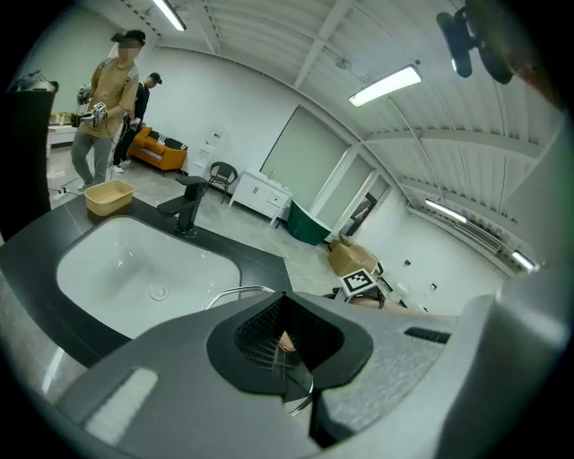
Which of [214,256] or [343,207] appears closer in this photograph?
[214,256]

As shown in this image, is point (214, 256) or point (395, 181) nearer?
point (214, 256)

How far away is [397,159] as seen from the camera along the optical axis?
99.88 inches

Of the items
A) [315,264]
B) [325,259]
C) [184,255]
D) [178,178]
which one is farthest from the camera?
[325,259]

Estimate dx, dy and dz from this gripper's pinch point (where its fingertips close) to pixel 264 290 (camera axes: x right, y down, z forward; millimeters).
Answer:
(-70, 137, 261)

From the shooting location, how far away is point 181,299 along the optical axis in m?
0.263

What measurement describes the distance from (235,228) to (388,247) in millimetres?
4974

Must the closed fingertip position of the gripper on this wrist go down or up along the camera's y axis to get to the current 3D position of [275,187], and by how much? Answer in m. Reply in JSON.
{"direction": "up", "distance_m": 0.781}

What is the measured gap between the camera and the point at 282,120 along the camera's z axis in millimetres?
2533

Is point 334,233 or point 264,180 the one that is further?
point 334,233

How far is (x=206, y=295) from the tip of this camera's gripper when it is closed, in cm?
31.0

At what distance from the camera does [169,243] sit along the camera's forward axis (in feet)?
1.122

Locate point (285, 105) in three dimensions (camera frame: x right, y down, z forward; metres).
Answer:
(0.008, -2.608, 2.379)

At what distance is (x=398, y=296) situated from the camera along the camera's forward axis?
3.044 metres

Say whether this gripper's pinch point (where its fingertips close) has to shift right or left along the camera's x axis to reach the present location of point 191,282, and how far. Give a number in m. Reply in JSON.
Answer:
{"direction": "left", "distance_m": 0.261}

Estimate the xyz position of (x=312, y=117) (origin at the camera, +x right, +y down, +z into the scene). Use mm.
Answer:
(625, -2462, 2601)

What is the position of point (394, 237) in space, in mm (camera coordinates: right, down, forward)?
(3872, 431, 4058)

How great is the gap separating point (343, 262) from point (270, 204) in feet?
6.199

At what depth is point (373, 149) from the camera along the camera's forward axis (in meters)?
2.695

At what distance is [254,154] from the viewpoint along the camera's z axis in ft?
9.036

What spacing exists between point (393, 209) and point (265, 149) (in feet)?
14.037

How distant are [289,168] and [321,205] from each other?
1.265m

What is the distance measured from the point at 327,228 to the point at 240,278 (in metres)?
3.073

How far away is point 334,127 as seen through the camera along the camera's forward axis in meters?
2.674

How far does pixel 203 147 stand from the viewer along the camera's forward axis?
7.148ft

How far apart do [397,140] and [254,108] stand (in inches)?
113.82

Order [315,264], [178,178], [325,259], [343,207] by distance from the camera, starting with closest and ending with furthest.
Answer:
[178,178] → [315,264] → [325,259] → [343,207]
